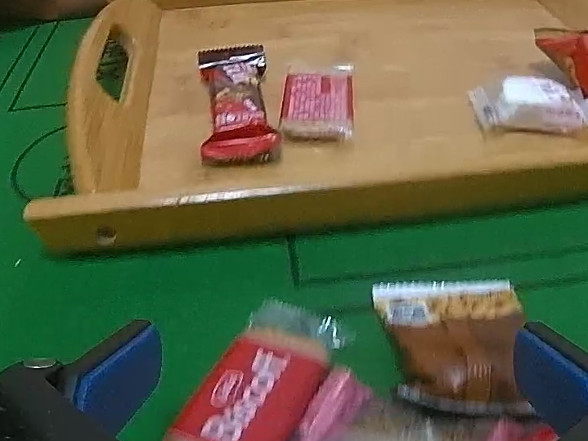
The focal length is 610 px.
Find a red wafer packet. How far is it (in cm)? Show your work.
Pixel: (316, 94)
Edges: (281, 103), (353, 103)
Apparent size = 353 - 281 = 72 px
True size ≈ 3.6 cm
Distance = focal length · true size / apparent size = 610 · 3.6 / 72 = 30.5 cm
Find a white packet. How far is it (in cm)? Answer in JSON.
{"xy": [533, 102], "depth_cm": 29.6}
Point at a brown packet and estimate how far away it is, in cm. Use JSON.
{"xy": [455, 352], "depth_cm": 18.8}
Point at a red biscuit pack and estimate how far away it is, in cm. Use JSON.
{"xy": [255, 405], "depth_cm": 17.7}
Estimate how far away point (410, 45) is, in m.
0.384
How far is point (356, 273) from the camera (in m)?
0.241
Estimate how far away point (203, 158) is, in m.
0.271
